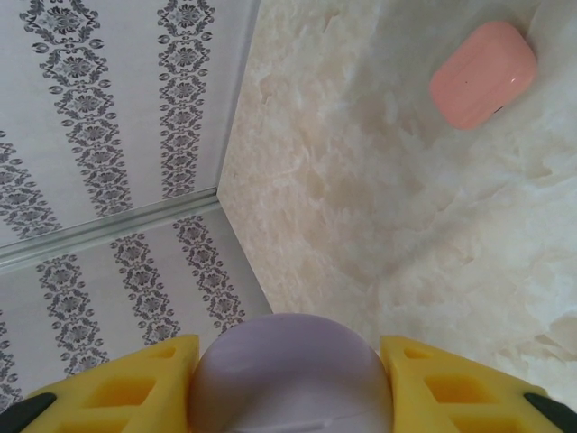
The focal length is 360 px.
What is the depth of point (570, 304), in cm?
21.7
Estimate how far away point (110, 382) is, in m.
0.071
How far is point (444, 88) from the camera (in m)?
0.224
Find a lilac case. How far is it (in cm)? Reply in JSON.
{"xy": [288, 362], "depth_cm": 7.8}
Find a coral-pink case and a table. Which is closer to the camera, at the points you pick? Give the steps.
Coral-pink case: at (484, 74), depth ~ 20.0 cm
Table: at (361, 226), depth ~ 37.5 cm
Compare the depths: 20.0 < 37.5
Closer: coral-pink case
